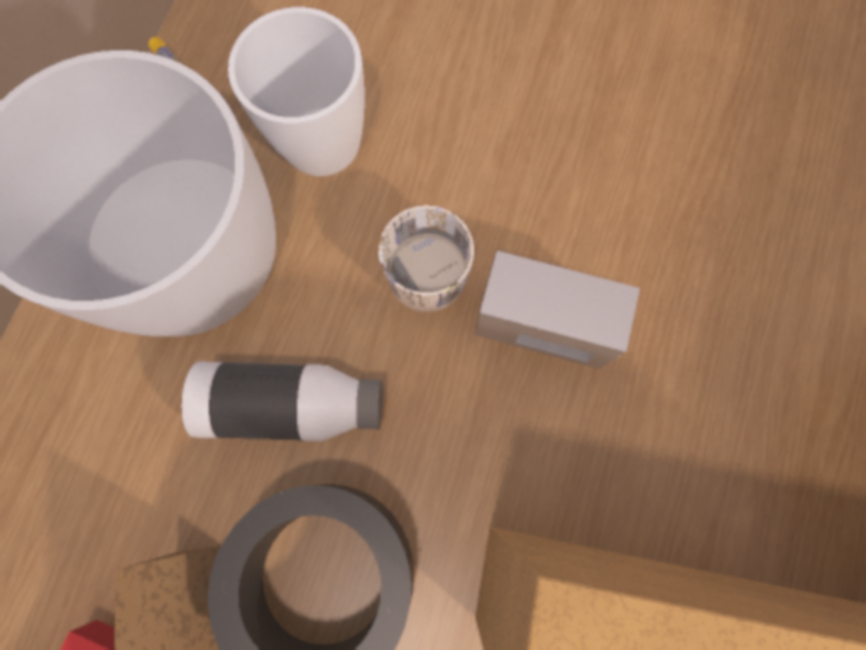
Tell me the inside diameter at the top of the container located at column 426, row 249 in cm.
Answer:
5.5
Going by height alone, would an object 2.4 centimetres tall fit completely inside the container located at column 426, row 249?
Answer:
yes
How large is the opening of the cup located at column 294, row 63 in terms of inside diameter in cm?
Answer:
7.1
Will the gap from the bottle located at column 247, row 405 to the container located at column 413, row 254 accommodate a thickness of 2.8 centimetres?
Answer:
yes
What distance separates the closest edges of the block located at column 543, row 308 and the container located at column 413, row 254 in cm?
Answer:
1.3
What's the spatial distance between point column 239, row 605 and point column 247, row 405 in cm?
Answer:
10.6
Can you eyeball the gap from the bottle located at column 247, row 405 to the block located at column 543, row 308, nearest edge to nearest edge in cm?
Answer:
6.8
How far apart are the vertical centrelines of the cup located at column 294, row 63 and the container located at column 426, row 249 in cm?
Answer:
12.7
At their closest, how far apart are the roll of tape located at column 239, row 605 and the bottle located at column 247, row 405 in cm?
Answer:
2.5
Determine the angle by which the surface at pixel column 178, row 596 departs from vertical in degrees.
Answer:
21
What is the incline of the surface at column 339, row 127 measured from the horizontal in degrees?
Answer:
85
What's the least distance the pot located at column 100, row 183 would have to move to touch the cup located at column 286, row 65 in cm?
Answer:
1.0
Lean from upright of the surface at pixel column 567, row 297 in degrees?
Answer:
90
